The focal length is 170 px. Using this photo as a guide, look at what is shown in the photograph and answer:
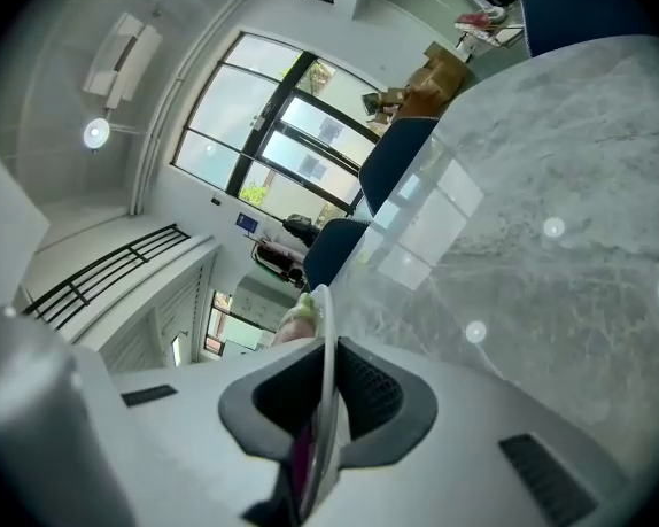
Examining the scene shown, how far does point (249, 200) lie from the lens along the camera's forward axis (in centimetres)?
362.3

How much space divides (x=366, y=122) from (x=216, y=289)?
524.6 cm

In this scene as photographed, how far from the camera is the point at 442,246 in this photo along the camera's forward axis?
22.6 cm

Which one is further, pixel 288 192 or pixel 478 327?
pixel 288 192

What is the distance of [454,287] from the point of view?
182 mm

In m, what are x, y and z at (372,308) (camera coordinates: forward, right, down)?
(0.321, 0.082, 0.087)

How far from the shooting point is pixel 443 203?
25.5 centimetres

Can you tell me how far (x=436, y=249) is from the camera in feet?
0.77

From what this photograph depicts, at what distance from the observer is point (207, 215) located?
11.076 ft

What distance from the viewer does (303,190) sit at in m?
3.57

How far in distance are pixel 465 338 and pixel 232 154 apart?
4461 millimetres

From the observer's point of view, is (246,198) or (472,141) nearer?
(472,141)

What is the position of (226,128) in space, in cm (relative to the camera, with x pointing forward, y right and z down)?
(283.2, -225.5, -290.8)

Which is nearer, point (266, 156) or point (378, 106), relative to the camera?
point (378, 106)

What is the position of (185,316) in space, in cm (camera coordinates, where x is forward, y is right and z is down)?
(376.6, -382.6, 142.7)

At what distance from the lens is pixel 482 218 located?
0.17 metres

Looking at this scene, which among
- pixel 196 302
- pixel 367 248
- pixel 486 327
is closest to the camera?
pixel 486 327

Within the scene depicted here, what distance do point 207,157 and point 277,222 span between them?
93.57 inches

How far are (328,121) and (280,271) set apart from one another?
317.6cm

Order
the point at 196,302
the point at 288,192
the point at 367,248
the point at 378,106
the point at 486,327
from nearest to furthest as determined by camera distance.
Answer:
the point at 486,327 < the point at 367,248 < the point at 378,106 < the point at 288,192 < the point at 196,302

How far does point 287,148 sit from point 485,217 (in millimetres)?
3924

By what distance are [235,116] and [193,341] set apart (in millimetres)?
6627

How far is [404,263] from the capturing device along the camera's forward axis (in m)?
0.29
